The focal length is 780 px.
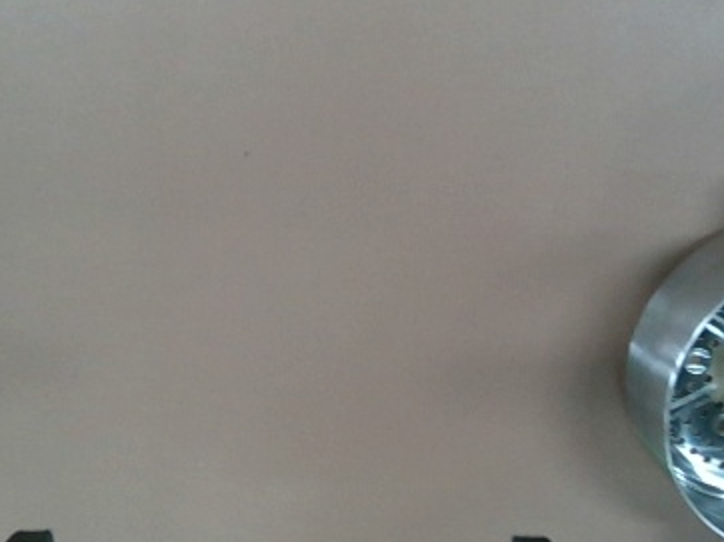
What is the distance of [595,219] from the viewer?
1.856 ft

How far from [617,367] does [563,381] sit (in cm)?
4.2

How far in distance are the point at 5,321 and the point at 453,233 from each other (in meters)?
0.341

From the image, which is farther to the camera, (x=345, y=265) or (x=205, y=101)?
(x=345, y=265)

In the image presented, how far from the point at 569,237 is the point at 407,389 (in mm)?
167

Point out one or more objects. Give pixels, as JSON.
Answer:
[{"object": "perforated steel steamer basket", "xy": [697, 353]}]

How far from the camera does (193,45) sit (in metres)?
0.523

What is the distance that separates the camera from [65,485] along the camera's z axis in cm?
61.2

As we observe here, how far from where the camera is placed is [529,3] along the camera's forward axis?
1.718 ft

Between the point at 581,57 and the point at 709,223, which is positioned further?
the point at 709,223

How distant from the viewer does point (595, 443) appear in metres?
0.616

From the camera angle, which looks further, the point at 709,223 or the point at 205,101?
the point at 709,223

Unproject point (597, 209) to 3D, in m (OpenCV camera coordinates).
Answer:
(0.170, -0.045, 0.564)

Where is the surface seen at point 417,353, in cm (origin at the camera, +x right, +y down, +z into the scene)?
(4.2, 6.2, 59.0)

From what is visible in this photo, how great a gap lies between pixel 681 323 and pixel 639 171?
0.368 ft

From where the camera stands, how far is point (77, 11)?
1.689 ft

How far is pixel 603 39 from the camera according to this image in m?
0.531

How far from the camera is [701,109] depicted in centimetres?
54.6
